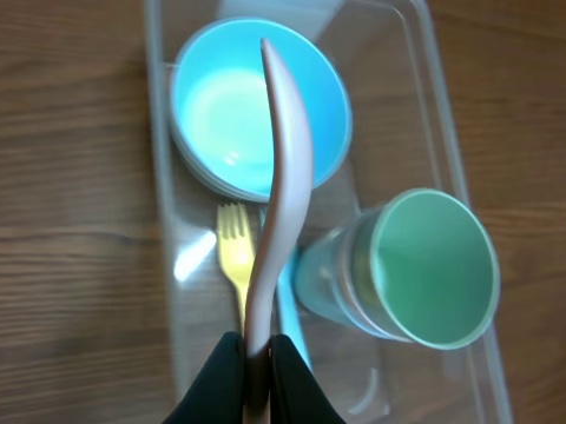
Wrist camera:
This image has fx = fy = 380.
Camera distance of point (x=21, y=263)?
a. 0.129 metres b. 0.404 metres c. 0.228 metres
c

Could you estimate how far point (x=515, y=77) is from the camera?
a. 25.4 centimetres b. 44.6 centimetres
b

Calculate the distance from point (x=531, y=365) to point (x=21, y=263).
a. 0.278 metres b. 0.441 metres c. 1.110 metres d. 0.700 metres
b

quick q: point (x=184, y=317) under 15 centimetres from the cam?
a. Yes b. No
b

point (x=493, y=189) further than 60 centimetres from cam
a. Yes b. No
b

